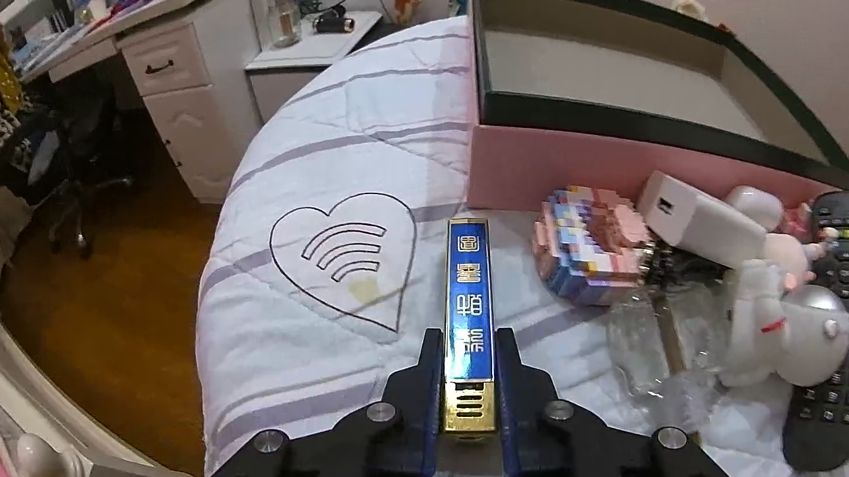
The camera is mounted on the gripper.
1. how wide would u say the blue bar at (x=467, y=307) is
(in meters)
About 0.015 meters.
